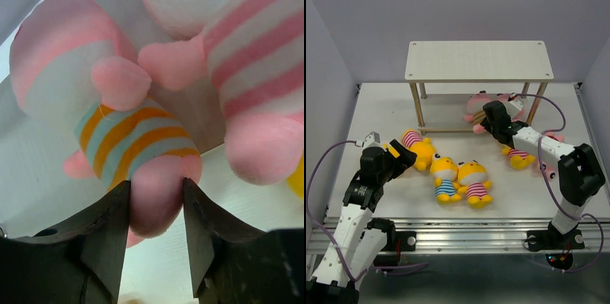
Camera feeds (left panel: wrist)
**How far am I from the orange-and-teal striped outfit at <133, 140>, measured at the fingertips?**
3.0 cm

